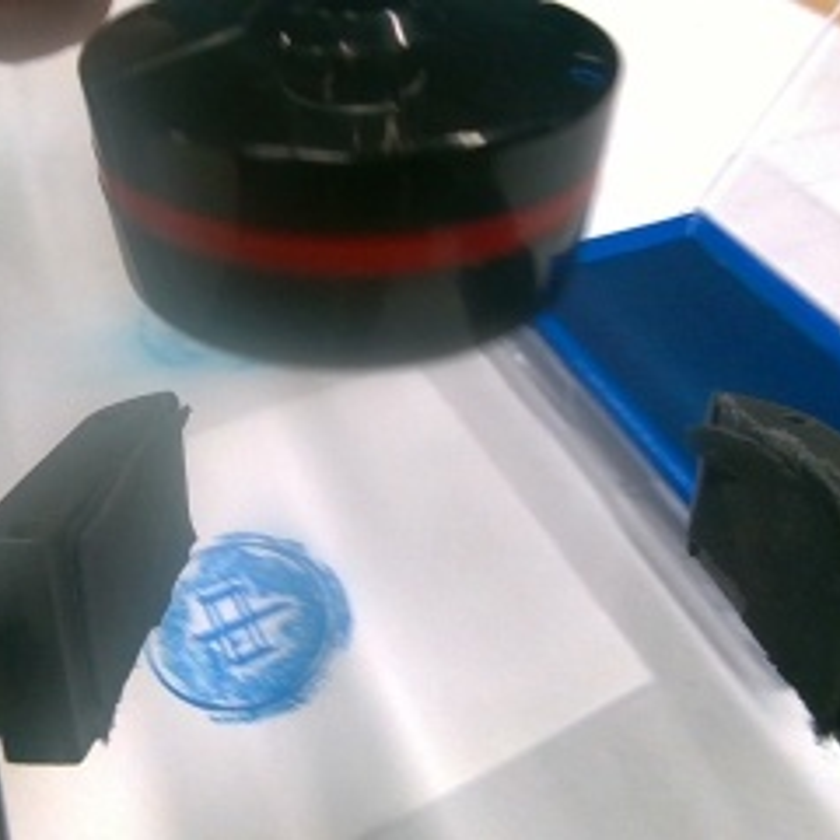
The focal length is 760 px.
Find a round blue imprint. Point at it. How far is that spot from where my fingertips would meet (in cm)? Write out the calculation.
Where the fingertips would meet: pixel (440, 464), depth ≈ 11.2 cm
Round blue imprint: pixel (250, 638), depth ≈ 16.2 cm
Ahead = object depth − fingertip depth = 16.2 − 11.2 = 5.0 cm
Right of the fingertips ≈ -3.6 cm
Down from the fingertips ≈ 4.0 cm
Total distance = √(ahead² + right² + down²) = √(5.0² + (-3.6)² + 4.0²) = 7.3 cm
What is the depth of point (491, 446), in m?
0.201
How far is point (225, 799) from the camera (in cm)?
14.0
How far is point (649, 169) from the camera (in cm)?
30.3
